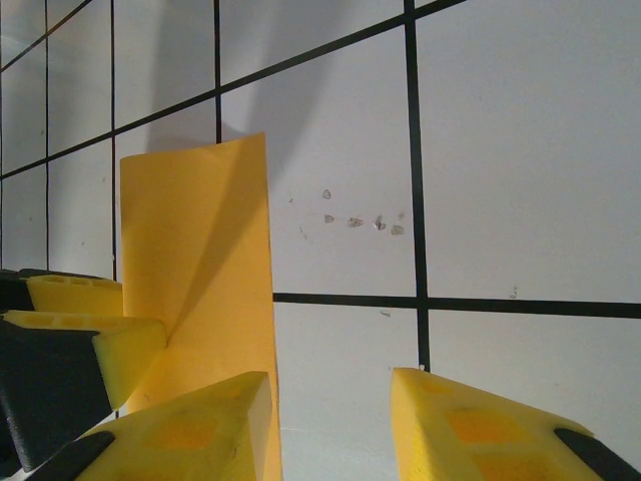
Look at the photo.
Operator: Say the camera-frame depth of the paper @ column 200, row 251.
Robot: 20.1 centimeters
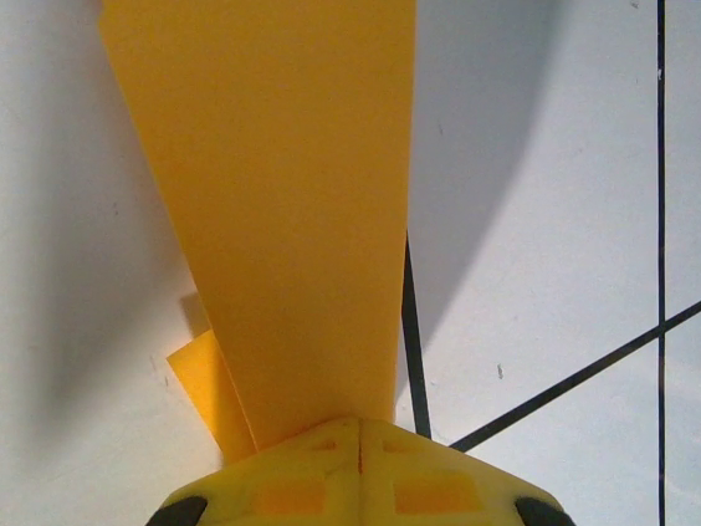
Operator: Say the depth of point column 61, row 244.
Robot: 6.6 centimeters
